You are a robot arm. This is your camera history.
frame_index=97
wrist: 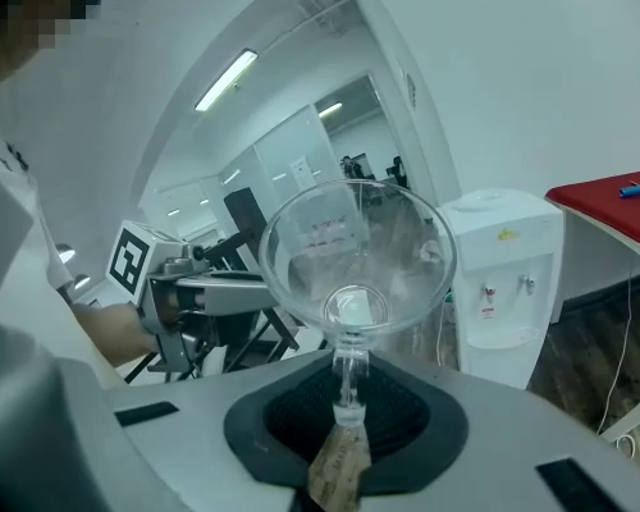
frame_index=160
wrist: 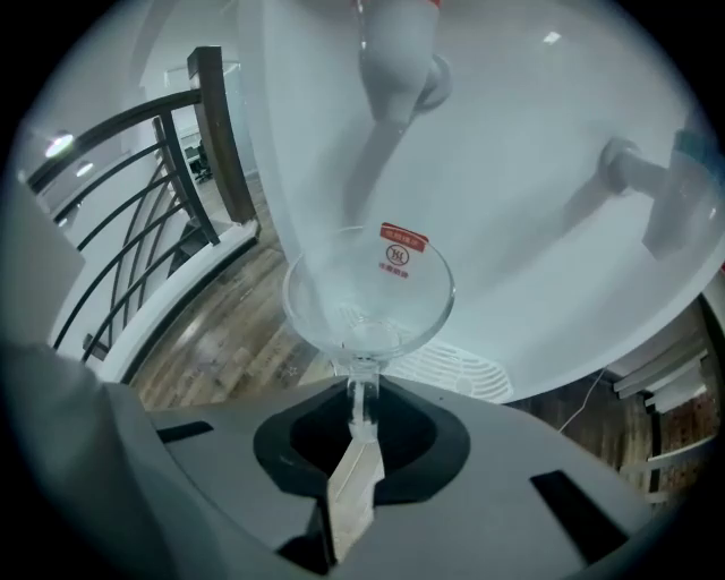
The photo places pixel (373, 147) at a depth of 0.07 metres.
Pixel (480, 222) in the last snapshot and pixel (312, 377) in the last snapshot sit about 0.64 metres from each other.
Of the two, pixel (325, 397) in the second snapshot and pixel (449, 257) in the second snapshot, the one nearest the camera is pixel (325, 397) in the second snapshot.
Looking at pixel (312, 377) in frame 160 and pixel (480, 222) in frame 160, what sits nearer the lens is pixel (480, 222) in frame 160.
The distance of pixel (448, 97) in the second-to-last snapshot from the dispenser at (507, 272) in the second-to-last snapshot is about 0.66 metres.
